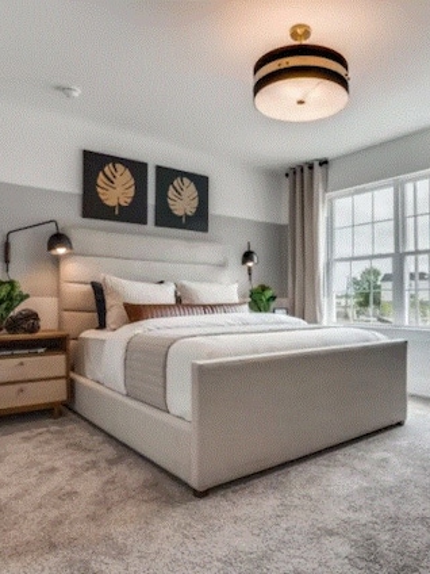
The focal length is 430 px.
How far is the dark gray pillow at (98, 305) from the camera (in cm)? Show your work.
Edges: (96, 281), (103, 329)
Physical span: about 40.0 cm
Span in the image = sqrt((103 - 96)^2 + (329 - 281)^2) = 49 px
Depth = focal length * physical span / span in the image = 430 * 40.0 / 49 = 351.0 cm
